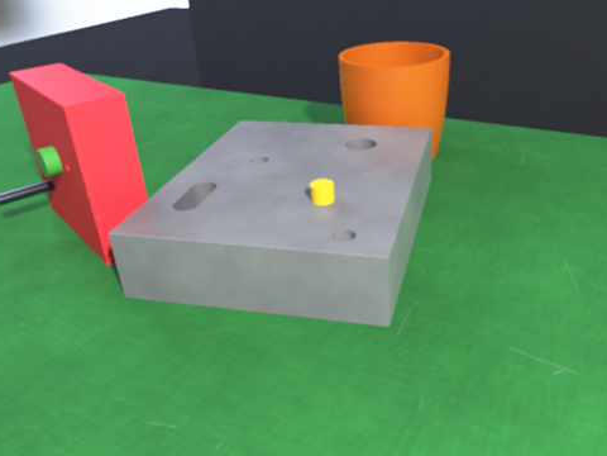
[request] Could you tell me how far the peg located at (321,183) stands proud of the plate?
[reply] 0.4 in.
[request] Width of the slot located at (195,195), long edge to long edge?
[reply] 0.6 in.
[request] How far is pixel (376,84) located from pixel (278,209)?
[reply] 5.7 in.
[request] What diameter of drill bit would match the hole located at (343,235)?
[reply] 0.5 in.
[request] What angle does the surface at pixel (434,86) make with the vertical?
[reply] 2°.
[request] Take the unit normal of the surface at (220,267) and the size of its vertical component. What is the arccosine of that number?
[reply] 90°.
